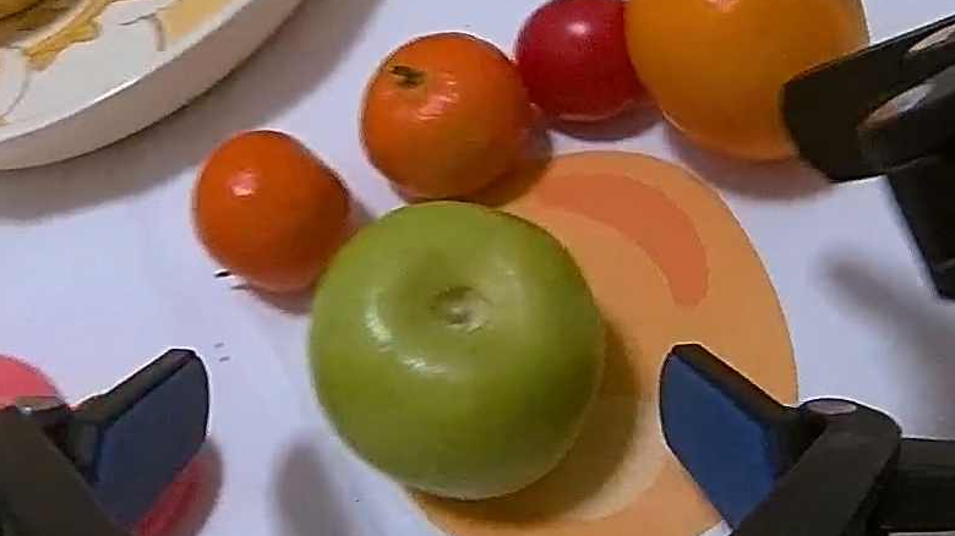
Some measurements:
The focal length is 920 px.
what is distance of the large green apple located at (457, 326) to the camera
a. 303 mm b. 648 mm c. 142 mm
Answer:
c
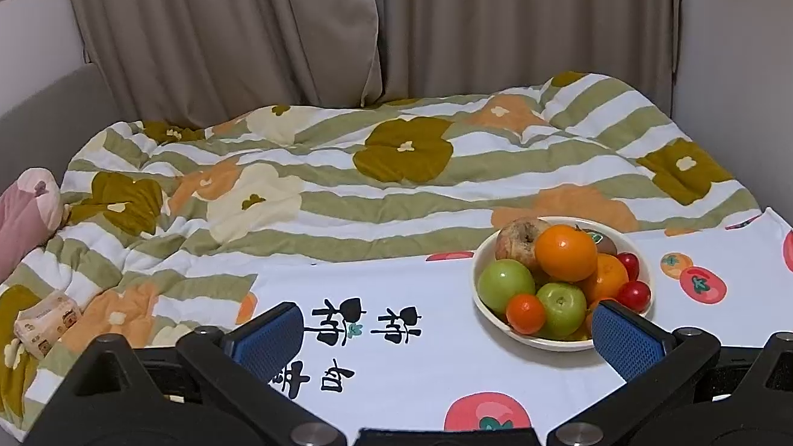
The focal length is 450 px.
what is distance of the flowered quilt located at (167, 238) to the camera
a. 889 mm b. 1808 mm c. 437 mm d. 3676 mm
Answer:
a
